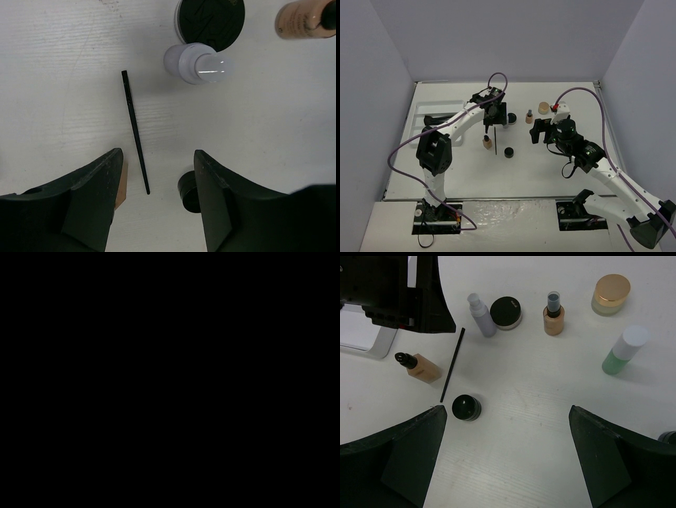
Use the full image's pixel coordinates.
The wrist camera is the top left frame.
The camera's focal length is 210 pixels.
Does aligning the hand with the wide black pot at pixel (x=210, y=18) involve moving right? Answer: Yes.
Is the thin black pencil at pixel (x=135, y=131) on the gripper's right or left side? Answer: Left.
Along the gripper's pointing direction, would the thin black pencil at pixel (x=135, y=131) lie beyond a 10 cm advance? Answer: No.
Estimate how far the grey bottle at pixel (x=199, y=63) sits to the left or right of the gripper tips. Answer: Right by 1.0 in.
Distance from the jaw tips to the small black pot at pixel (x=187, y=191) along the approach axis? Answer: Roughly 0.7 in.
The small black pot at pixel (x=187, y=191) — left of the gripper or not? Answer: No.
